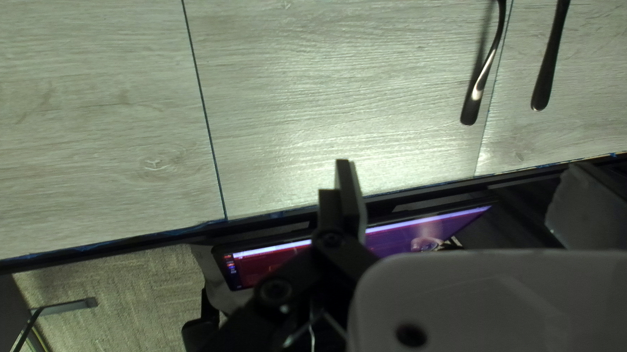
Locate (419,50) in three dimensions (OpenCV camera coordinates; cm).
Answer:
(10.6, -12.3, 34.5)

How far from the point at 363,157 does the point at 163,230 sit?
0.750ft

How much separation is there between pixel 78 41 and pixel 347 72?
0.225m

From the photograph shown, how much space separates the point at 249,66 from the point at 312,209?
0.577ft

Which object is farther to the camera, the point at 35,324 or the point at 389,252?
the point at 35,324

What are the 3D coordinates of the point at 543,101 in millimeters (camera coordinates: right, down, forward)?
(273, -88, 413)

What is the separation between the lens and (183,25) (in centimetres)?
28.4

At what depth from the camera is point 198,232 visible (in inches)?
15.04

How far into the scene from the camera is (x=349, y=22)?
12.40 inches

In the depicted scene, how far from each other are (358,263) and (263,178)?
28.3 centimetres

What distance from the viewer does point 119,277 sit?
58.28 inches

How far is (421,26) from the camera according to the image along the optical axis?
1.095ft

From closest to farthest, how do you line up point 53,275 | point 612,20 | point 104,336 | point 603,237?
point 603,237 < point 612,20 < point 53,275 < point 104,336

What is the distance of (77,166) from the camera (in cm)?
31.7

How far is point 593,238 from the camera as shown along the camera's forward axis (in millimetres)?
127

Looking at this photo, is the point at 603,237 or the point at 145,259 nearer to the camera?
the point at 603,237

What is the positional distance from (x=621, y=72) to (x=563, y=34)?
0.383 ft

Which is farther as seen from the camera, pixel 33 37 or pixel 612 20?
pixel 612 20

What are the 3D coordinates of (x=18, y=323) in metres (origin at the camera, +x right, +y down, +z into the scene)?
(-1.127, 0.569, 1.353)

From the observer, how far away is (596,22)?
38.0cm

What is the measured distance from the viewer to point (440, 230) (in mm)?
479

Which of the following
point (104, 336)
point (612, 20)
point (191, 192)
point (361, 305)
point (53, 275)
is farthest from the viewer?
point (104, 336)
